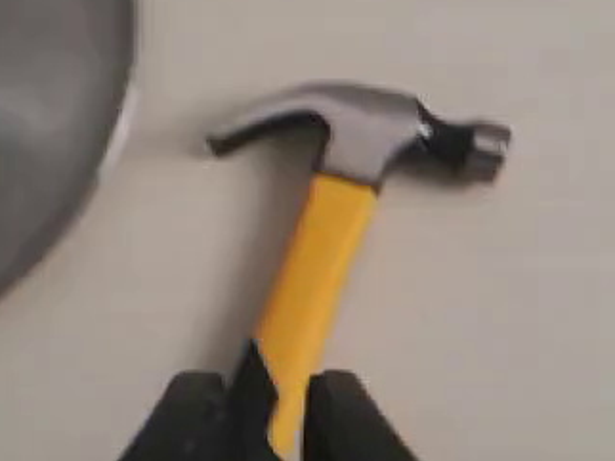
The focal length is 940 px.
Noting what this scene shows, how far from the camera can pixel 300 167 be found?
1.228 feet

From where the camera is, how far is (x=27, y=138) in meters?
0.380

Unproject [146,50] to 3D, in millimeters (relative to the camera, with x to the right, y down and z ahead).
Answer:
(-68, -75, 389)

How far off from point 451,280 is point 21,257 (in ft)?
0.549

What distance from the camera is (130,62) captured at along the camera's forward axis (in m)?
0.379

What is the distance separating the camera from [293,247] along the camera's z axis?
351 mm

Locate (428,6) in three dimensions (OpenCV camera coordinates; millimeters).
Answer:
(49, -91, 382)

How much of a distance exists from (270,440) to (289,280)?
0.057 metres

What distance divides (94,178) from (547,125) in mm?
180

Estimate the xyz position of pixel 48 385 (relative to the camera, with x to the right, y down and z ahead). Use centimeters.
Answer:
(-10.0, 6.0, 36.5)

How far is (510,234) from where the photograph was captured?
364 mm

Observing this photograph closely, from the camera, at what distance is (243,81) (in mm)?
383

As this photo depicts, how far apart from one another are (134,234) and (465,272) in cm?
13.0

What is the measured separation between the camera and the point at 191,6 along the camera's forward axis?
391 millimetres

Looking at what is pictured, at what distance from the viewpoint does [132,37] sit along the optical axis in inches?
14.99

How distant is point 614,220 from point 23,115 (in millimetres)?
237

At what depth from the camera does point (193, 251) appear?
37.1 cm

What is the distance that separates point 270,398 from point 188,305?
0.053m
